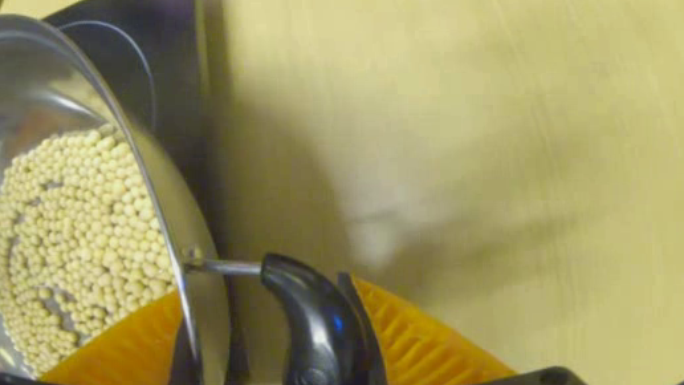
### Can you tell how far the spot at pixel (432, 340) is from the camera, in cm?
10.9

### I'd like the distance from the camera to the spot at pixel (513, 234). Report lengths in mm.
269

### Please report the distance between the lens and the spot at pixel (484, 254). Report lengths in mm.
272

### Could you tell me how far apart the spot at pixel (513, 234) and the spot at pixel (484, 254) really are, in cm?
2.4

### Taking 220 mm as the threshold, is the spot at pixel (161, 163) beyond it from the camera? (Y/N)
N

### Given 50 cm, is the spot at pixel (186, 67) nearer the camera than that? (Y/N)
Y

